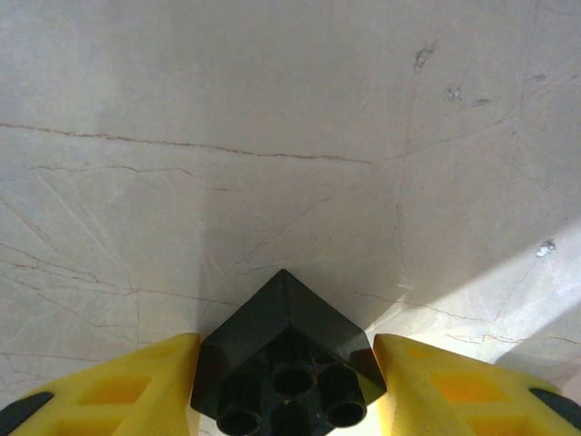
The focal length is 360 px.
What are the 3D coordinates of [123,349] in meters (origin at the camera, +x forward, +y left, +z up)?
(0.093, 0.042, -0.034)

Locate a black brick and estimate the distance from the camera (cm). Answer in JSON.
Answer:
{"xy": [286, 359], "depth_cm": 7.2}

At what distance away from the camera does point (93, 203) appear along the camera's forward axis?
7.5cm

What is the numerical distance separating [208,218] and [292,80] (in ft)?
0.111

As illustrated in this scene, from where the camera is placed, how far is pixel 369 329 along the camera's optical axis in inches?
3.83

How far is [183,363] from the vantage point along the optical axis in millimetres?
76

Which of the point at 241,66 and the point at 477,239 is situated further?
the point at 477,239

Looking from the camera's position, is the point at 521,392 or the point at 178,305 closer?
the point at 521,392

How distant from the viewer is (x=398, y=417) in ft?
0.241

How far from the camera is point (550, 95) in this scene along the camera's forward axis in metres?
0.074

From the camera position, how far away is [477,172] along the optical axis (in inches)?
3.15

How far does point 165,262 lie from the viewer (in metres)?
0.083

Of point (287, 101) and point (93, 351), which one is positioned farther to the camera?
point (93, 351)

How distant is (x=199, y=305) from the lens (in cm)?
8.9

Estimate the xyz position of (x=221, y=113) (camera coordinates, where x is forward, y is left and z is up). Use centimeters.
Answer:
(7.0, 1.2, 2.1)

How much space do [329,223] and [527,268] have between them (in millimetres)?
56
